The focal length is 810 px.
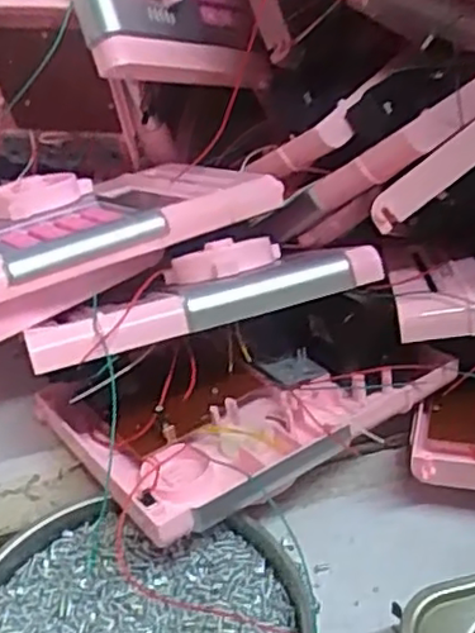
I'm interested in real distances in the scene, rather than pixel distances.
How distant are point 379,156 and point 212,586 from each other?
212 millimetres

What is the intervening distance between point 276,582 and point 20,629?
4.09 inches

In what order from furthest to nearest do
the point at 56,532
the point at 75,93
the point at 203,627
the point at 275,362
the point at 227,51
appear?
the point at 75,93
the point at 227,51
the point at 275,362
the point at 56,532
the point at 203,627

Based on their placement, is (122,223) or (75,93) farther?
(75,93)

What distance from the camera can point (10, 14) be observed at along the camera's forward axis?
44.2 cm

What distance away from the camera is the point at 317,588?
34.3 cm

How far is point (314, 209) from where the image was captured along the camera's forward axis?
1.410 ft

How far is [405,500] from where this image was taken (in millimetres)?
375

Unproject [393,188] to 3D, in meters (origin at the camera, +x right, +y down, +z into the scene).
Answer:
(0.072, -0.059, 0.374)

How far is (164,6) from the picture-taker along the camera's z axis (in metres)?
0.44

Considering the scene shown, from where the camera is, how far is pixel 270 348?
1.306 feet

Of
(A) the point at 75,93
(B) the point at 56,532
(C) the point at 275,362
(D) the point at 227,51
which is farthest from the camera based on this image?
(A) the point at 75,93

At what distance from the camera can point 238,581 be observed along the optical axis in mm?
330

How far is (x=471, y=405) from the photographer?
0.38 m

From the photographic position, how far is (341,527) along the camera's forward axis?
1.194ft

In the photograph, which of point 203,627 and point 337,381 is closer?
point 203,627

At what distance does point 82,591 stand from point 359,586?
11.7 cm

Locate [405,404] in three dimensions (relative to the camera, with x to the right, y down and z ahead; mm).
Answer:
(77, 40, 364)

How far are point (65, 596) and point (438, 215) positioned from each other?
0.24 meters

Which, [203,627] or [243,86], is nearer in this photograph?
[203,627]

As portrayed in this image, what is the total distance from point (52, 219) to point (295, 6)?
0.17m

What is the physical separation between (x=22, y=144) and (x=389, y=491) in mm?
318

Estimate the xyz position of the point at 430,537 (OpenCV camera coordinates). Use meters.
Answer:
(0.086, 0.099, 0.357)
